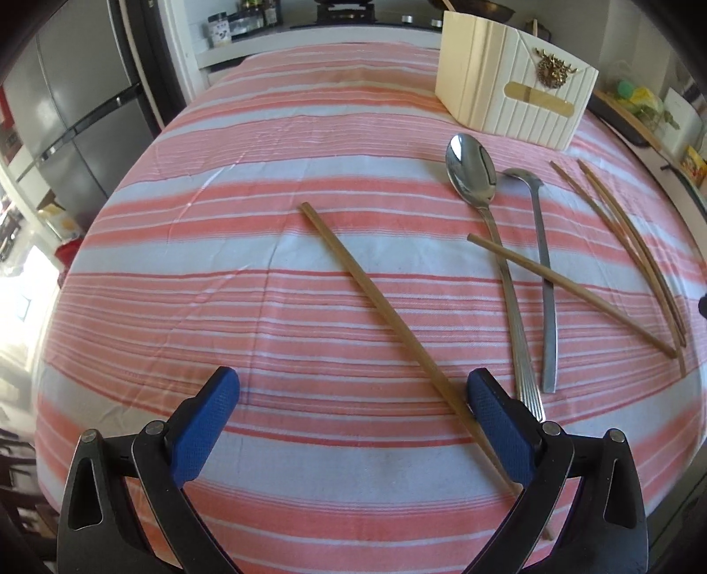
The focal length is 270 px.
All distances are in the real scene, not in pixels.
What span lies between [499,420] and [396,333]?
0.199ft

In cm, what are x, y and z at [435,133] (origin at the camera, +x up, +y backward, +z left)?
(14.6, -21.2, -7.8)

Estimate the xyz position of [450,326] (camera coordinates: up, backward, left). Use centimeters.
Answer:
(-1.6, -12.3, -4.7)

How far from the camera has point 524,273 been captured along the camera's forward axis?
138mm

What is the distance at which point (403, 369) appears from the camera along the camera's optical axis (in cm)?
11.4

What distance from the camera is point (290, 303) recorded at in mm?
131

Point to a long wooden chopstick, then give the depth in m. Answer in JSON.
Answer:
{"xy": [389, 316], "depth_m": 0.127}

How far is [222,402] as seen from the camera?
0.298 feet

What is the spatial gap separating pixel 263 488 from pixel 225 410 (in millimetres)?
37

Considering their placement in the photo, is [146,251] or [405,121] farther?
[405,121]

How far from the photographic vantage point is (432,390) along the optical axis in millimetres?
109

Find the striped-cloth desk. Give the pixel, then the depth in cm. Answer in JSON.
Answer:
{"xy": [177, 274], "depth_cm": 14.1}

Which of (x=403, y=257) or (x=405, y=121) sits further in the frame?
(x=405, y=121)

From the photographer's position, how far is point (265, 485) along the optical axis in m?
0.088

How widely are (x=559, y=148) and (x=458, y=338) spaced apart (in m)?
0.288

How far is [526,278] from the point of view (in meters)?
0.136

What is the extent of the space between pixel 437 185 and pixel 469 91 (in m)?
0.133

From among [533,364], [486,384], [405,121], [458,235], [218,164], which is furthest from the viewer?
[405,121]

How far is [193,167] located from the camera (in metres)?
0.197
